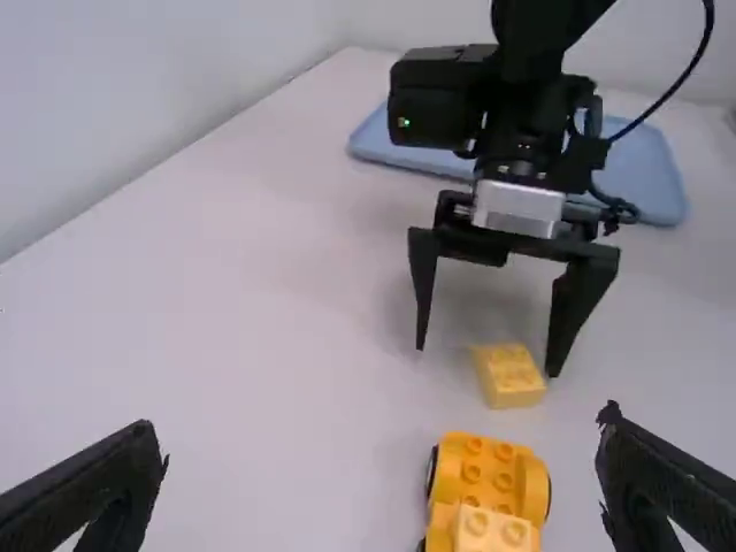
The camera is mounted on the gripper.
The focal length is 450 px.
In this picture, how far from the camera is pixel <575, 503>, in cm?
24.5
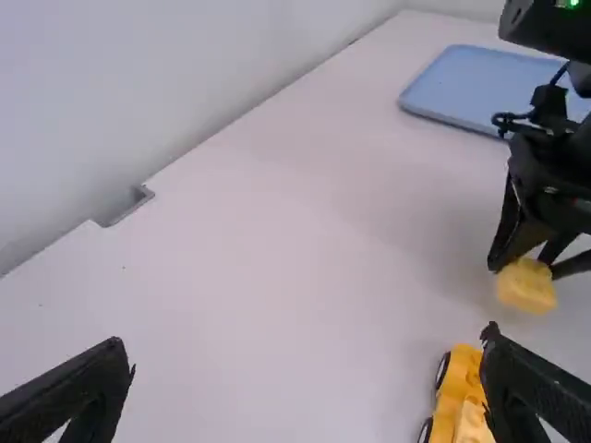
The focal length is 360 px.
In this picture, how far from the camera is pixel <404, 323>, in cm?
29.5
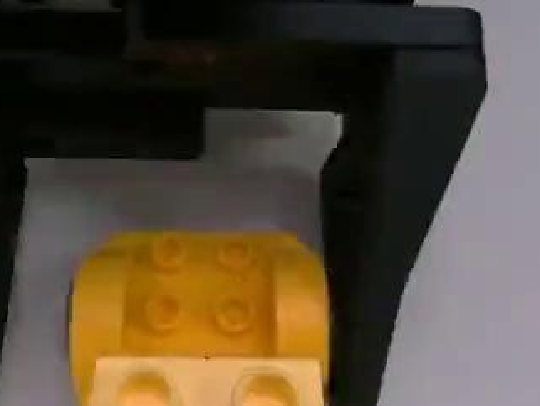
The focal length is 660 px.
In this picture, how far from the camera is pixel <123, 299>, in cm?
12.3
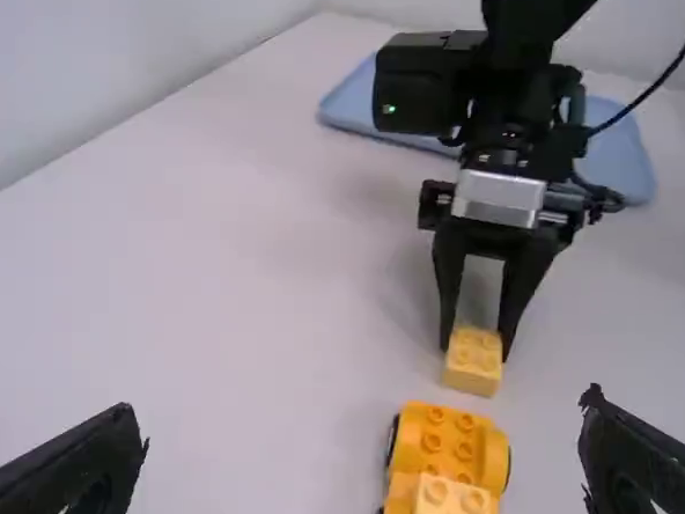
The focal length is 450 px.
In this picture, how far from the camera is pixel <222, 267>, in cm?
34.3
